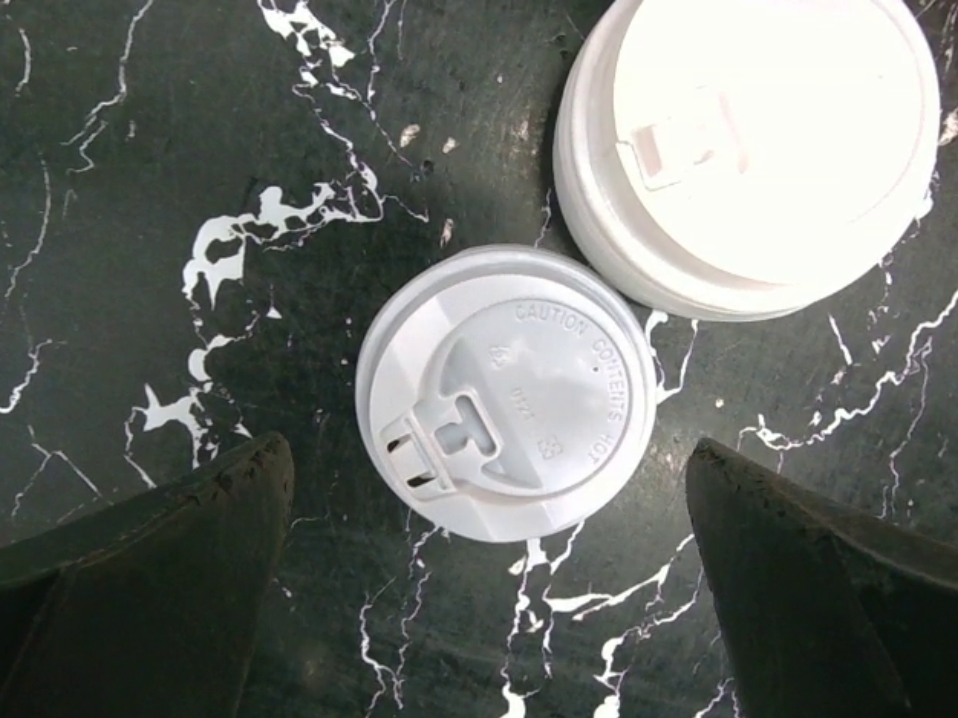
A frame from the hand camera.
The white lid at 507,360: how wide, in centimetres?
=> Probably around 8.5 centimetres.
